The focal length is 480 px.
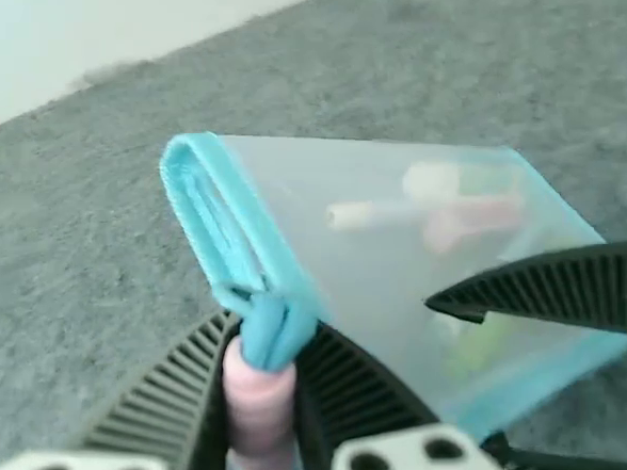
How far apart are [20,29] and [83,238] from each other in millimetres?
196

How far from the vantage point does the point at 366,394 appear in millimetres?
90

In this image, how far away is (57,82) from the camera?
0.415 metres

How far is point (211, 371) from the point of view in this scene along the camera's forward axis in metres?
0.093

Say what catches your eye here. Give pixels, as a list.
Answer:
- pouch [389, 260]

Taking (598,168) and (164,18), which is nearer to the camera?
(598,168)

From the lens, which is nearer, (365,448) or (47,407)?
(365,448)

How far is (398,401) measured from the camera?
0.284 ft

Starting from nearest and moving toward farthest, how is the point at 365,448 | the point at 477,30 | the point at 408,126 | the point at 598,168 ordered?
the point at 365,448, the point at 598,168, the point at 408,126, the point at 477,30

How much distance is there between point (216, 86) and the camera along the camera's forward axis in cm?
39.5

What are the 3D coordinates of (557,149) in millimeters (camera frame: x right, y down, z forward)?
(152, -53, 304)

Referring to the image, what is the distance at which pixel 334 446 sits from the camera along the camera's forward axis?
80mm

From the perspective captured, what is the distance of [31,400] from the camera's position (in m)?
0.246

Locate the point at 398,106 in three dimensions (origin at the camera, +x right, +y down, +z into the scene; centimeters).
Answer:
(6.1, -9.4, 35.0)

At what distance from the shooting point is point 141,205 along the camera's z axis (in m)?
0.322

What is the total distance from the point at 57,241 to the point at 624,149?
1.182 feet

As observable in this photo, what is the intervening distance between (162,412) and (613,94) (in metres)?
0.356

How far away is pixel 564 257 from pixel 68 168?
341 millimetres
